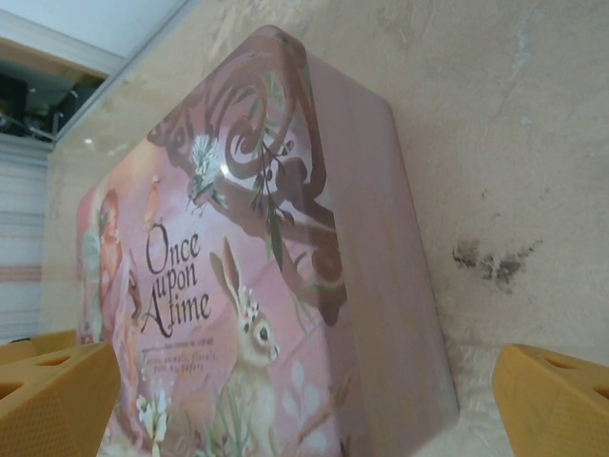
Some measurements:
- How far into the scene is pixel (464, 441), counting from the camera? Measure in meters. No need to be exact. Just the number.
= 0.17
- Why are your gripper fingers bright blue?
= They aren't blue; they're yellow-orange.
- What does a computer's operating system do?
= It manages the computer's hardware and lets other programs run on it.
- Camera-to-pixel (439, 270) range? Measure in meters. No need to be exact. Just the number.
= 0.18
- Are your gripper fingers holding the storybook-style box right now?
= No, it's not in their grip.
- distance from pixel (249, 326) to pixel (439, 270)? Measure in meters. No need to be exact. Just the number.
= 0.10
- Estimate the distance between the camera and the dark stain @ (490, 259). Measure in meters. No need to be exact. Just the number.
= 0.16
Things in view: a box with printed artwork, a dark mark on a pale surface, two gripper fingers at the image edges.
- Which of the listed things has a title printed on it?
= Box
